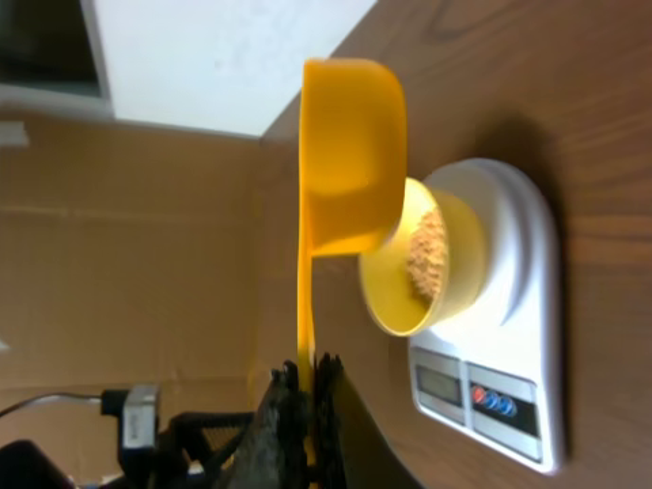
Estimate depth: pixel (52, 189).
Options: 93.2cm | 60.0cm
93.2cm
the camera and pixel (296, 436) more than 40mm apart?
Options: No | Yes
Yes
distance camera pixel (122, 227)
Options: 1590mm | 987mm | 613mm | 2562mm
987mm
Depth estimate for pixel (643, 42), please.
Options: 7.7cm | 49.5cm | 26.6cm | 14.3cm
26.6cm
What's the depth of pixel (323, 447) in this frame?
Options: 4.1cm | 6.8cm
6.8cm
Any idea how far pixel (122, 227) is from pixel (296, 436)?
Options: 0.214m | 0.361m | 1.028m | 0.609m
1.028m
